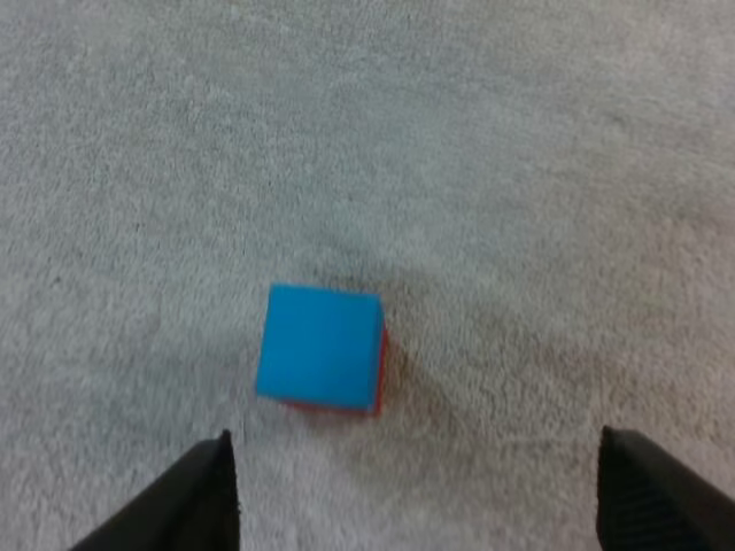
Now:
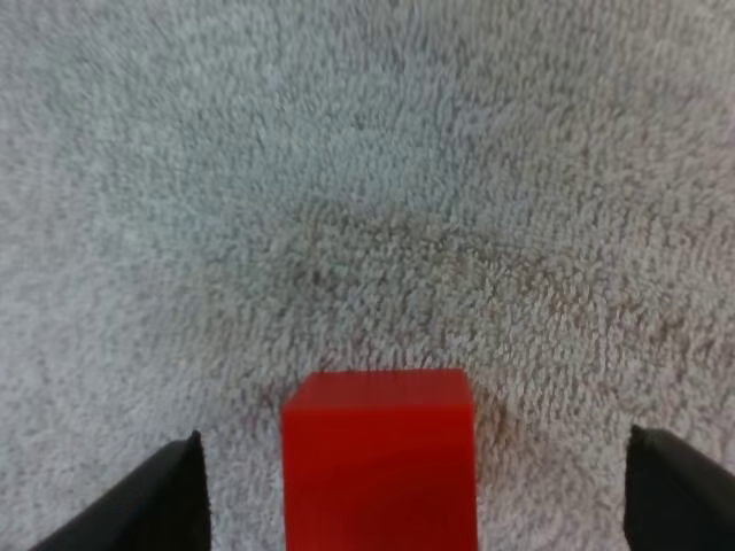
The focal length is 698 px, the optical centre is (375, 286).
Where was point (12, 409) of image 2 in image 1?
[135, 322]
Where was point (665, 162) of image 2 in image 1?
[502, 238]
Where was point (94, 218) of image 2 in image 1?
[204, 228]
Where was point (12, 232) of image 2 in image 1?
[159, 230]
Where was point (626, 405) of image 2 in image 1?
[471, 360]
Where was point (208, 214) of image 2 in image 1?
[264, 234]
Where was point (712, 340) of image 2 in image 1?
[519, 331]
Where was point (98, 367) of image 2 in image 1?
[189, 306]
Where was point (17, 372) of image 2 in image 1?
[144, 303]
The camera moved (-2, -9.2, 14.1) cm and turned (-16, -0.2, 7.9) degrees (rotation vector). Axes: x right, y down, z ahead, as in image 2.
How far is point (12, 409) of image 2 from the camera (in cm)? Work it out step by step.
Match in image 1: (135, 322)
Lens distortion: small
With the camera's turn undone = (135, 322) rotated by (16, 0.2, -7.9) degrees = (127, 159)
Shift in y = 159 − 409 = -250 px
Pixels from centre = 159 − 286 = -127 px
Depth = (focal length × move down − pixels from centre × move ahead) ÷ shift = (698 × (-9.2) − (-127) × 14.1) ÷ (-250) = (-6421.6 − (-1790.7)) ÷ (-250) = -4630.9 ÷ (-250) = 18.5 cm
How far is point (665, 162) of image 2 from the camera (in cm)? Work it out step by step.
Match in image 1: (502, 238)
Lens distortion: small
With the camera's turn undone = (502, 238) rotated by (16, 0.2, -7.9) degrees = (490, 14)
Shift in x = 490 − 665 = -175 px
Pixels from centre = 490 − 375 = 115 px
Depth = (focal length × move right − pixels from centre × move ahead) ÷ shift = (698 × (-2) − 115 × 14.1) ÷ (-175) = (-1396 − 1621.5) ÷ (-175) = -3017.5 ÷ (-175) = 17.2 cm
